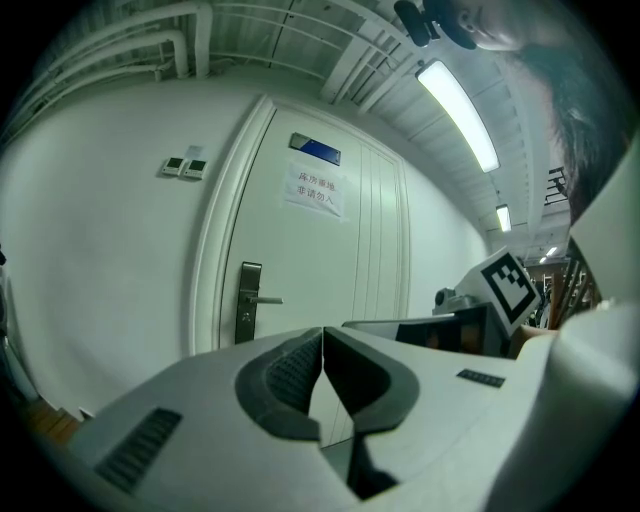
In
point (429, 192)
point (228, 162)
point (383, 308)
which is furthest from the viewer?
point (429, 192)

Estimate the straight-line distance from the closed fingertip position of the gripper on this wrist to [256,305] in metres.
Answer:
0.502

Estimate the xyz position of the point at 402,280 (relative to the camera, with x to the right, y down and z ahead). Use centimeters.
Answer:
(50.6, 16.1, 86.2)

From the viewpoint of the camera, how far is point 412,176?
109.5cm

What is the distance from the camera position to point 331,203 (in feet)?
2.337

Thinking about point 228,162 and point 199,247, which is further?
point 228,162

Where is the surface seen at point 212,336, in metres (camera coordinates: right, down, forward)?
(-0.395, 0.300, 0.442)

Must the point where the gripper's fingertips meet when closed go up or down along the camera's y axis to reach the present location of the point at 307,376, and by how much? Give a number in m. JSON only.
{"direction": "down", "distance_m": 0.027}

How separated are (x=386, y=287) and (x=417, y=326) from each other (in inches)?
30.45

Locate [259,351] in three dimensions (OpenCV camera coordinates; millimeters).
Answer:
(-33, 52, 69)

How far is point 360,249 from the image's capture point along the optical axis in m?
0.756

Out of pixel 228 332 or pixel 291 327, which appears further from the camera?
pixel 291 327

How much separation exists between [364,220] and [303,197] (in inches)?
13.79

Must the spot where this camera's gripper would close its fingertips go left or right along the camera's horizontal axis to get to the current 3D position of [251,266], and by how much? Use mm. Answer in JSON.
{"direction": "left", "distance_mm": 265}

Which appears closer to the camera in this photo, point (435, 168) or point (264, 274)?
point (264, 274)

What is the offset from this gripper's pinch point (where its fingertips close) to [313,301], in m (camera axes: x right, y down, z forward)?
(-0.039, 0.146, 0.513)

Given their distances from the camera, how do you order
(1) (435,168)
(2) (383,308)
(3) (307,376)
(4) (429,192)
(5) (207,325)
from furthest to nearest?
(1) (435,168) > (4) (429,192) > (2) (383,308) > (5) (207,325) > (3) (307,376)

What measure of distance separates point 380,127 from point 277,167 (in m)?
1.089

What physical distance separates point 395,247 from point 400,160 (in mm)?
753

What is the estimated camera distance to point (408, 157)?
1.134m

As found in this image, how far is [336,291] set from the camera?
0.673 metres

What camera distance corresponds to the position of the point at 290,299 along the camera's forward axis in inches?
22.97

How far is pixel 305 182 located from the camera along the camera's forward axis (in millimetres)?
665

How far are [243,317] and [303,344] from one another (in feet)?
1.721

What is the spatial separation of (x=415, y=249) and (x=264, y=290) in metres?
0.982

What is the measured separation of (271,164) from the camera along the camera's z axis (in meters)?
0.606

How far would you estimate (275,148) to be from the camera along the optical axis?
0.620 meters
